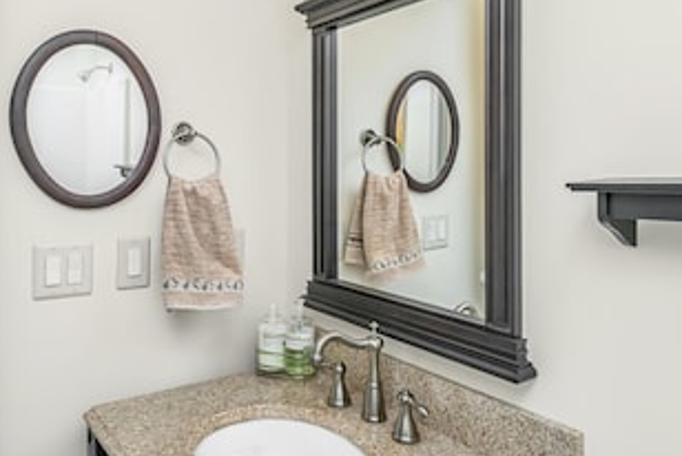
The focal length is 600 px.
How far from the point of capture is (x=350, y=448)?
4.15 feet

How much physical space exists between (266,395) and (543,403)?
0.67 meters

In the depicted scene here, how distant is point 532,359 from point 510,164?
35 cm

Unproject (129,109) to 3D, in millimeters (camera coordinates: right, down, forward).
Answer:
(-516, -291, 1427)

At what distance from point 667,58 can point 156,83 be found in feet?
3.66

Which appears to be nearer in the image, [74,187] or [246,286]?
[74,187]

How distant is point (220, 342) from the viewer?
1.63 metres

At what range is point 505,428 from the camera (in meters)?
1.15

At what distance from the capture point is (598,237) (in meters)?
1.00

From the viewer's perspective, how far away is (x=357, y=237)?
4.82ft

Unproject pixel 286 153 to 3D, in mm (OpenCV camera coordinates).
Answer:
(-159, -219, 1721)

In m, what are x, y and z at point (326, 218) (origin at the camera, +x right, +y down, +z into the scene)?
(-0.04, -0.03, 1.55)

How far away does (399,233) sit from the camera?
1361 millimetres

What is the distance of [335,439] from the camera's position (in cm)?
131

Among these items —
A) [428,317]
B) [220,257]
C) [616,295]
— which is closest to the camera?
[616,295]

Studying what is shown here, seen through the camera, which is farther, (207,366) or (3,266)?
(207,366)

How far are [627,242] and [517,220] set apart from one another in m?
0.20

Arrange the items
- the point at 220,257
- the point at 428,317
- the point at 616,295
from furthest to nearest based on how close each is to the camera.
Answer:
the point at 220,257 → the point at 428,317 → the point at 616,295

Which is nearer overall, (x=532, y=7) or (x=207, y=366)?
(x=532, y=7)

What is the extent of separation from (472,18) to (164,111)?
788 millimetres

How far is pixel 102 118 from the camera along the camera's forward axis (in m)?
1.39

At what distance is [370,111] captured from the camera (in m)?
1.41

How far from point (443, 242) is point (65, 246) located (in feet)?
2.81
